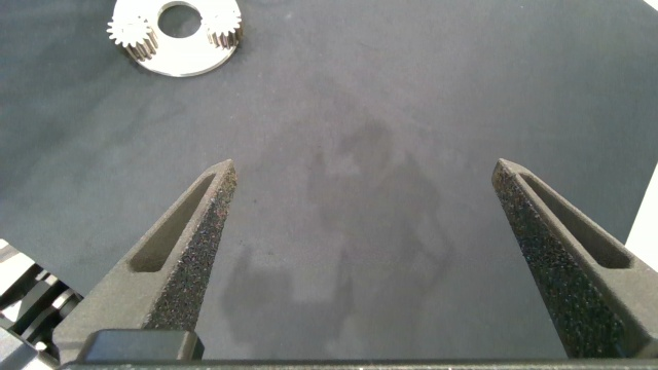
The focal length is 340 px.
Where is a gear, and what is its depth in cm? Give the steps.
Position in the image: (131, 32)
Edge pixels: (123, 48), (146, 21)
Apparent size = sqrt((146 - 123)^2 + (48 - 21)^2) = 35 px
Physical size: about 4.0 cm
Distance from the camera = focal length * physical size / apparent size = 340 * 4.0 / 35 = 38.9 cm
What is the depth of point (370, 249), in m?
0.37
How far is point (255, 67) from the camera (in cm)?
39.4
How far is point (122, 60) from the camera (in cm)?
36.9
